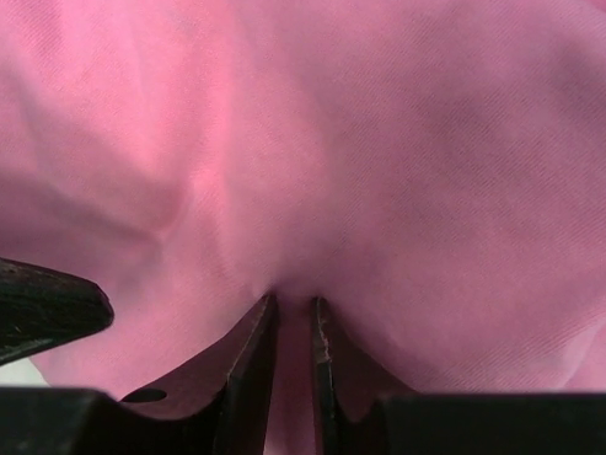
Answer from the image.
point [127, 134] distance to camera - 14.4 centimetres
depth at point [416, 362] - 12.6 centimetres
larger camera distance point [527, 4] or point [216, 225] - point [216, 225]
